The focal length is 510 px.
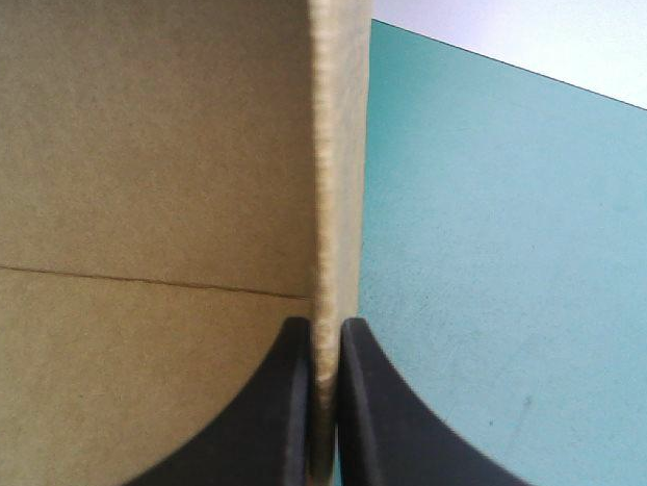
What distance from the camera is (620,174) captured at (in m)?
0.540

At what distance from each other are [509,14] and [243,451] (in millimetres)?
670

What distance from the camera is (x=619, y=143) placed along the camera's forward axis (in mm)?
556

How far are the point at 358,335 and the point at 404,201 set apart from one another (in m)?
0.437

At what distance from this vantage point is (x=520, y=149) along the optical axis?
0.557 meters

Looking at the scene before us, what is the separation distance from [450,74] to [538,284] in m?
0.268

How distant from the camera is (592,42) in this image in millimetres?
600

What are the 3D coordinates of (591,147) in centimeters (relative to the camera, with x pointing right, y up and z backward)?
(28.8, 10.3, -55.6)

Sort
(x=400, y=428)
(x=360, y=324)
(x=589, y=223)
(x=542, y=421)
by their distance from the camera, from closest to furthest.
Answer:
(x=400, y=428) < (x=360, y=324) < (x=542, y=421) < (x=589, y=223)

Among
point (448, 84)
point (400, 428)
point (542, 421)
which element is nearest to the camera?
point (400, 428)

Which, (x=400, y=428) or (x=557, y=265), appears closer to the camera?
(x=400, y=428)

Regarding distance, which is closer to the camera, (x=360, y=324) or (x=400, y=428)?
(x=400, y=428)

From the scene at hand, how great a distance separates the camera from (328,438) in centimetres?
10.7

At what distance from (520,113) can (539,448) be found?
346mm

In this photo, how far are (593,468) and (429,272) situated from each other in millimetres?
205

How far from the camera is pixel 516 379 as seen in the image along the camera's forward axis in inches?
18.02

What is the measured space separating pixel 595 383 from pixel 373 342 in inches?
16.77

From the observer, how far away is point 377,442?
73mm

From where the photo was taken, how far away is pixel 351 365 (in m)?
0.096

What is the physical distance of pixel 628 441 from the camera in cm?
43.4

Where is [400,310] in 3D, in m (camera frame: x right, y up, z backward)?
(0.073, -0.063, -0.487)

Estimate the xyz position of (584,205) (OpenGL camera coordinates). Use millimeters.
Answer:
(264, 38, -527)

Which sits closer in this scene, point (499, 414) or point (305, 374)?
point (305, 374)
